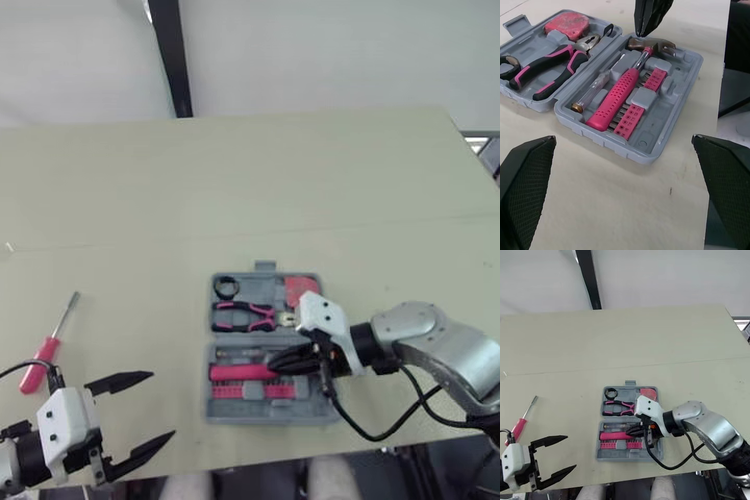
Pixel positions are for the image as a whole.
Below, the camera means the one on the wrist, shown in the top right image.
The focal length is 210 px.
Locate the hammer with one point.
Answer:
[622,93]

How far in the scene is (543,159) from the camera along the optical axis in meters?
0.08

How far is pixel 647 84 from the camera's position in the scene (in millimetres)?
247

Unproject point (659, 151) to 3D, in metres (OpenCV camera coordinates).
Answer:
(0.030, 0.024, 0.184)

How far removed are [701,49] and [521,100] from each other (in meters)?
0.28

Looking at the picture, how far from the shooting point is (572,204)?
0.16 meters

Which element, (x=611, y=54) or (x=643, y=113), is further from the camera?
(x=611, y=54)

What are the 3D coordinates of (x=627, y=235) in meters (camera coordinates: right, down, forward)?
(0.002, 0.084, 0.156)

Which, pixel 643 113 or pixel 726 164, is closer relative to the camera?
pixel 726 164

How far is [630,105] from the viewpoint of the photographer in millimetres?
227

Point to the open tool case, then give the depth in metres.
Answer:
(603, 137), 0.187 metres

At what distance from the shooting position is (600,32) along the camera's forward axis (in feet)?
1.07

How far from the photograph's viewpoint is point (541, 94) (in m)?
0.21

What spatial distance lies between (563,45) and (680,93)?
6.52 inches

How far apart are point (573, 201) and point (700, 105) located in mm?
181

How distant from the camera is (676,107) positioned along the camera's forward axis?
225 mm

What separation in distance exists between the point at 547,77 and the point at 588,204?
0.523ft

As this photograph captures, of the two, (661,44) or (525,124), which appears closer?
(525,124)

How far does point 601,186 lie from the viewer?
0.574ft
